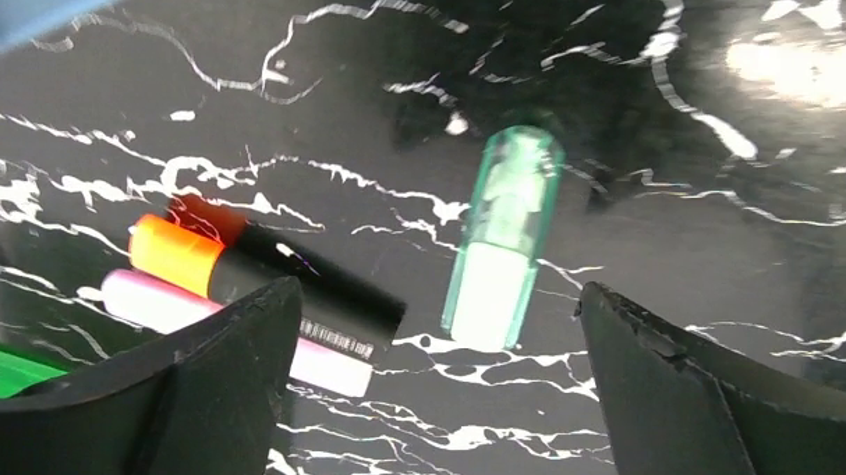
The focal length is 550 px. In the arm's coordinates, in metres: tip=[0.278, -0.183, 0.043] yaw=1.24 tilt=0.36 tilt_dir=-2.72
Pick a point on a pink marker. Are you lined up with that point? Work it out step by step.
Pink marker: at (141, 298)
Spot straight below the gripper: (461, 238)
Offset right in the image ≈ -0.136 m
Offset up in the image ≈ -0.056 m
Image right, in the arm's axes = (cos(yaw), sin(yaw)) = (cos(1.24), sin(1.24)) = (0.325, 0.946)
Image up, in the arm's axes = (-sin(yaw), cos(yaw)) = (-0.946, 0.325)
Move = offset right * image right + offset up * image up = -0.136 * (0.325, 0.946) + (-0.056) * (-0.946, 0.325) = (0.009, -0.147) m
New position = tip + move = (0.278, -0.183) + (0.009, -0.147) = (0.287, -0.330) m
Length of the move = sqrt(0.009^2 + (-0.147)^2) = 0.147 m
Lined up (within 0.02 m)? 0.147 >= 0.02, so no
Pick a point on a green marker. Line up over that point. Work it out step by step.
Green marker: at (516, 190)
Spot straight below the gripper: (461, 238)
Offset right in the image ≈ 0.015 m
Offset up in the image ≈ 0.020 m
Image right, in the arm's axes = (cos(yaw), sin(yaw)) = (cos(1.24), sin(1.24)) = (0.325, 0.946)
Image up, in the arm's axes = (-sin(yaw), cos(yaw)) = (-0.946, 0.325)
Move = offset right * image right + offset up * image up = 0.015 * (0.325, 0.946) + 0.020 * (-0.946, 0.325) = (-0.014, 0.021) m
New position = tip + move = (0.278, -0.183) + (-0.014, 0.021) = (0.264, -0.162) m
Length of the move = sqrt((-0.014)^2 + 0.021^2) = 0.025 m
Lined up already (within 0.02 m)? 0.025 >= 0.02, so no
